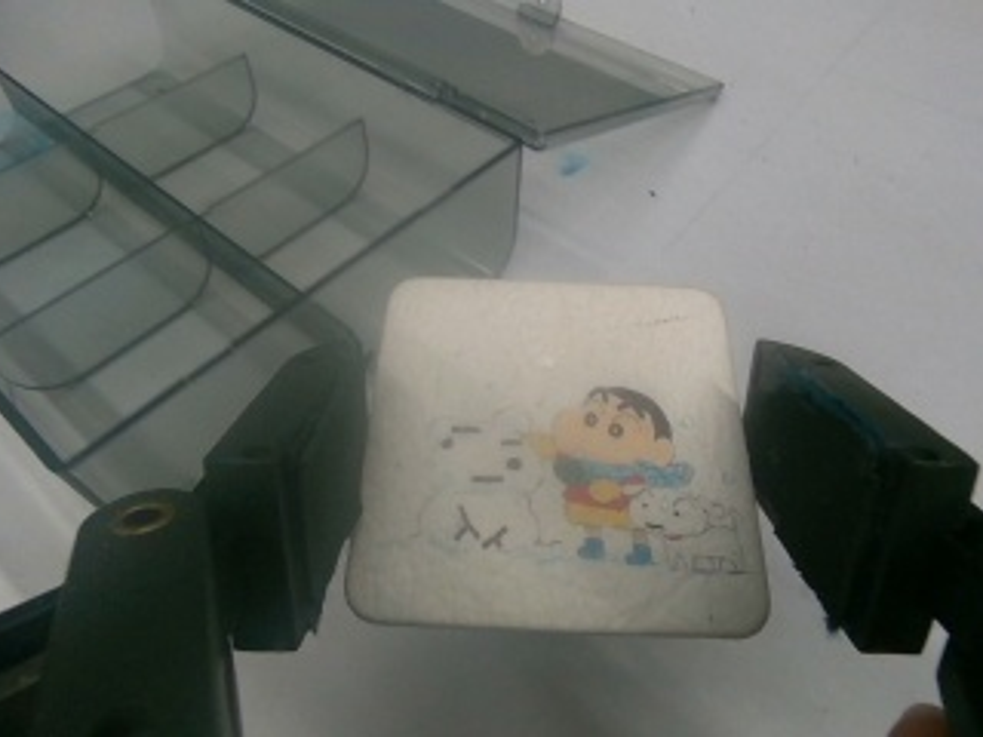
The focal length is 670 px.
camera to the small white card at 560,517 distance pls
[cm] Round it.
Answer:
~8 cm
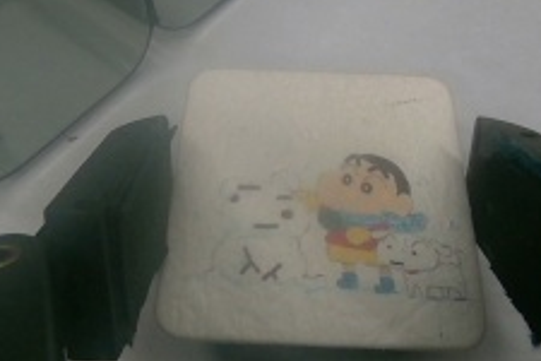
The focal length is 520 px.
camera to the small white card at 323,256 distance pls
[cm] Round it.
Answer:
~8 cm
